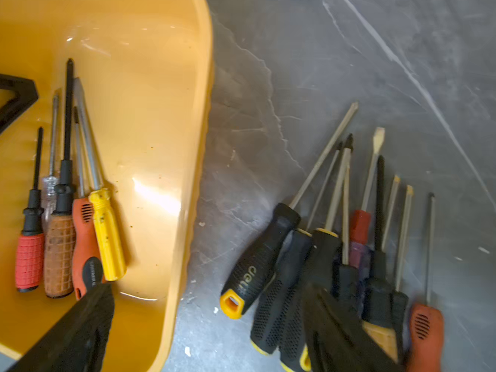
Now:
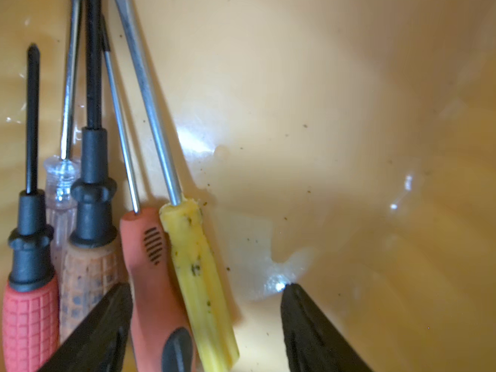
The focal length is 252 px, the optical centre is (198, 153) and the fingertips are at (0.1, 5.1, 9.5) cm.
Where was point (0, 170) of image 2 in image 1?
[21, 181]
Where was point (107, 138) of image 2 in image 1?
[72, 165]
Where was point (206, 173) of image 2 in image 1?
[114, 176]
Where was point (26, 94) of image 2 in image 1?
[36, 148]
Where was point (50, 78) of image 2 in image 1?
[46, 140]
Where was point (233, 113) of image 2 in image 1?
[124, 145]
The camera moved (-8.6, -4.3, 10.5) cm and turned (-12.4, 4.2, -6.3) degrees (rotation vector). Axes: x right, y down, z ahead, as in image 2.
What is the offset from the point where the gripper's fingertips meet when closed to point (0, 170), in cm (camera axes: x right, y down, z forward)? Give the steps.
Match in image 1: (21, 181)
Lens distortion: small
With the camera's turn undone = (21, 181) rotated by (12.4, -4.2, 6.3) degrees = (-9, 104)
Shift in y = 104 - 170 = -66 px
Pixels from centre = 104 - 153 = -49 px
Depth = (focal length * move down - pixels from centre * move ahead) / shift = (252 * (-4.3) - (-49) * 10.5) / (-66) = (-1083.6 - (-514.5)) / (-66) = -569.1 / (-66) = 8.6 cm
Right of the camera = (x - centre x) * depth / focal length = (0 - 198) * 8.6 / 252 = -6.8 cm
Down from the camera = (y - centre y) * depth / focal length = (170 - 153) * 8.6 / 252 = 0.6 cm
Offset = (right, down, depth) - fingertips = (-6.8, 0.6, 8.6) - (0.1, 5.1, 9.5) = (-6.9, -4.5, -0.9) cm
Between the fingers? no
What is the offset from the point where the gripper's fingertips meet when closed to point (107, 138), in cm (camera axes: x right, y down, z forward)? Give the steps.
Match in image 1: (72, 165)
Lens distortion: small
With the camera's turn undone = (72, 165) rotated by (12.4, -4.2, 6.3) degrees = (48, 94)
Shift in x = 48 - 107 = -59 px
Pixels from centre = 48 - 198 = -150 px
Depth = (focal length * move right - pixels from centre * move ahead) / shift = (252 * (-8.6) - (-150) * 10.5) / (-59) = (-2167.2 - (-1575)) / (-59) = -592.2 / (-59) = 10.0 cm
Right of the camera = (x - centre x) * depth / focal length = (107 - 198) * 10.0 / 252 = -3.6 cm
Down from the camera = (y - centre y) * depth / focal length = (138 - 153) * 10.0 / 252 = -0.6 cm
Offset = (right, down, depth) - fingertips = (-3.6, -0.6, 10.0) - (0.1, 5.1, 9.5) = (-3.7, -5.7, 0.5) cm
Between the fingers? no
